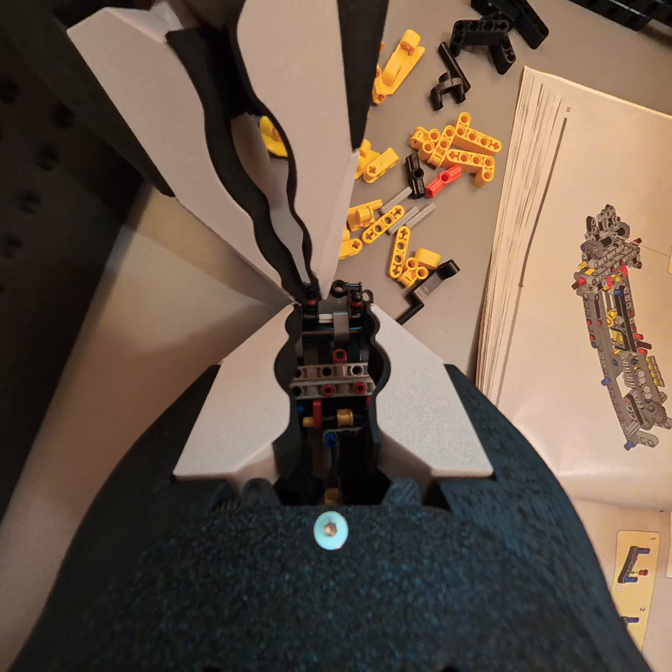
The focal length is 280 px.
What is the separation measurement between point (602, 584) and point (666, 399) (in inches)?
8.46

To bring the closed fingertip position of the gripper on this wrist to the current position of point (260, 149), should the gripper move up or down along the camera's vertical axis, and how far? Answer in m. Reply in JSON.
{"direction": "up", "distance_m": 0.090}

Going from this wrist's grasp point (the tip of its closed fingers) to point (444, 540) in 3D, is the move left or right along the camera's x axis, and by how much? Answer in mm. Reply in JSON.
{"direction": "right", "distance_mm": 19}

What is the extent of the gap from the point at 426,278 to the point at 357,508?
5.65 inches

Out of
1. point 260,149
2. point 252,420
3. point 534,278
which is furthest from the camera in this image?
point 534,278

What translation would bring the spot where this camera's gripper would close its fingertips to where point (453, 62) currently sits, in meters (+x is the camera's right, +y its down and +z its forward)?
(0.073, -0.152, 0.020)

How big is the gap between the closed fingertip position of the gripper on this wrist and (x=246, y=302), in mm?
51

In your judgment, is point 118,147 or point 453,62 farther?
point 453,62

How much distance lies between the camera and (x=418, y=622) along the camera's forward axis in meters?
0.040

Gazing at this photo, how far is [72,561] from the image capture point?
0.049 m

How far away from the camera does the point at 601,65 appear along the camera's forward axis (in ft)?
0.631

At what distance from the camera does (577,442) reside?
17.3 centimetres

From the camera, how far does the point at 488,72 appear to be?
181mm

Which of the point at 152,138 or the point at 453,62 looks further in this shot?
the point at 453,62

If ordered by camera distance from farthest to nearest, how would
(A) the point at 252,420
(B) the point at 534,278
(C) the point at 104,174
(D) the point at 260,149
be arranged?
(B) the point at 534,278 → (D) the point at 260,149 → (C) the point at 104,174 → (A) the point at 252,420

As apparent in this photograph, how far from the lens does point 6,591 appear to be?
0.143 meters

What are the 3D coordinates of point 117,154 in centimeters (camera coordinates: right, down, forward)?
(-10.8, -8.9, 13.9)

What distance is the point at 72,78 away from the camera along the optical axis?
0.238ft

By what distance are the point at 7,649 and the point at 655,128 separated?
0.498 meters

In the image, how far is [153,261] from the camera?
0.504 ft

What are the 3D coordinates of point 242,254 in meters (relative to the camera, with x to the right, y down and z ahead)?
(-0.037, -0.032, 0.110)

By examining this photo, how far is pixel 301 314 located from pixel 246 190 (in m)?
0.057

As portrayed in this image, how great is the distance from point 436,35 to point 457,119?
0.188 feet

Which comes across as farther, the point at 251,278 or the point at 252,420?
the point at 251,278

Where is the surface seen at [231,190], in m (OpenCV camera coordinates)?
(-0.035, -0.048, 0.093)

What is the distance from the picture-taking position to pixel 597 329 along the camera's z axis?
0.186 meters

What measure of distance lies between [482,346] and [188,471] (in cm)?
17.0
